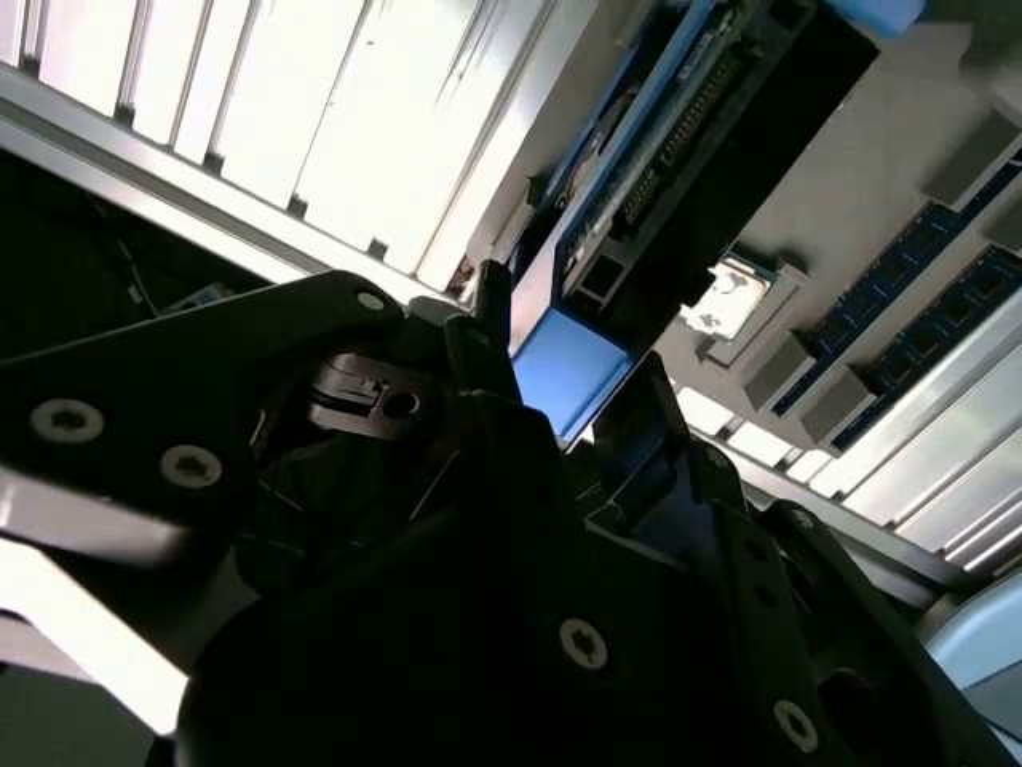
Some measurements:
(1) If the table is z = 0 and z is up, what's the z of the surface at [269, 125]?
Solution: Approx. 0.0 inches
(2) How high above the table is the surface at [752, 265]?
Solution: Approx. 0.7 inches
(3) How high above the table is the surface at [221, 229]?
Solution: Approx. 0.0 inches
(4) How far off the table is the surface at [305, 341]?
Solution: Approx. 7.7 inches
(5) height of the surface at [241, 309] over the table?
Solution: Approx. 7.7 inches
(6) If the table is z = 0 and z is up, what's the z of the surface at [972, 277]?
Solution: Approx. 0.6 inches
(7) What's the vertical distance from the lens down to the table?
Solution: Approx. 10.9 inches
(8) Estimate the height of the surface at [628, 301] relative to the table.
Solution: Approx. 6.1 inches
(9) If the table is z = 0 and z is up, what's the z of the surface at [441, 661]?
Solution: Approx. 9.3 inches
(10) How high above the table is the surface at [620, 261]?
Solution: Approx. 6.1 inches
